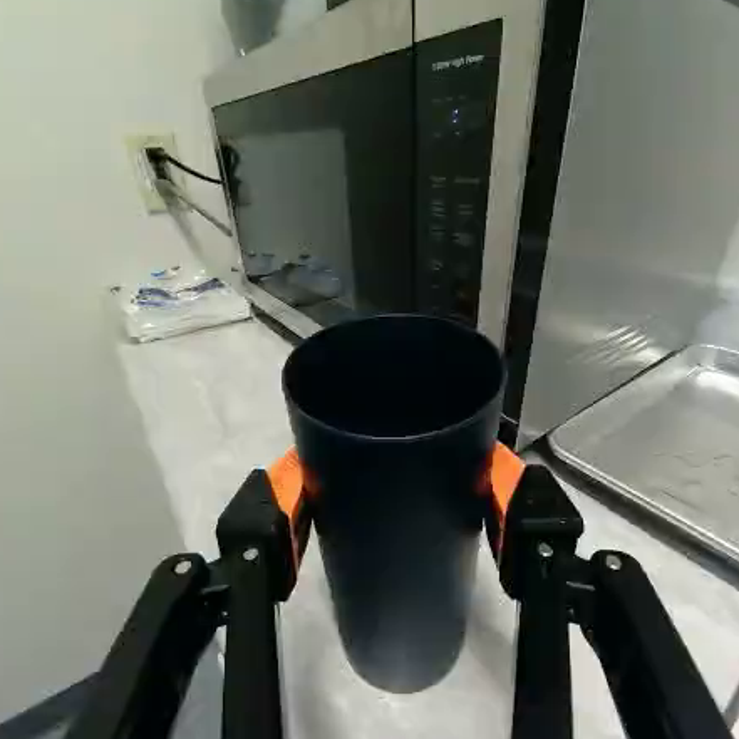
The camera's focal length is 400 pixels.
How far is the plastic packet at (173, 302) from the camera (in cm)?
55.9
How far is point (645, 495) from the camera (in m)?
0.299
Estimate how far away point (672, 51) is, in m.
0.230
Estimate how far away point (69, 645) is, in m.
0.832
